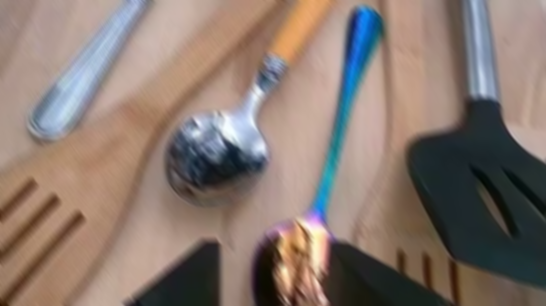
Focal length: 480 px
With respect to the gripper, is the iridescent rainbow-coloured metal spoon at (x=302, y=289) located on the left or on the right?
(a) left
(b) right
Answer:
b
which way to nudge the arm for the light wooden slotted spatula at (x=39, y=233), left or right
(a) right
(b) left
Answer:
b
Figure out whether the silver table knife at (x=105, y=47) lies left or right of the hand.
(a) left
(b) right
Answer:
a
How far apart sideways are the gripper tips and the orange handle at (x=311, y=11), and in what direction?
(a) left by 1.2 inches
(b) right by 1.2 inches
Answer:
b
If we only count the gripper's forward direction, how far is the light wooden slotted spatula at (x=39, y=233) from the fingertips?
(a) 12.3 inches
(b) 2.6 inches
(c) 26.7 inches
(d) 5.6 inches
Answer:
b
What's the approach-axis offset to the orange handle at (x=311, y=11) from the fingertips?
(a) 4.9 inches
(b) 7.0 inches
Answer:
b
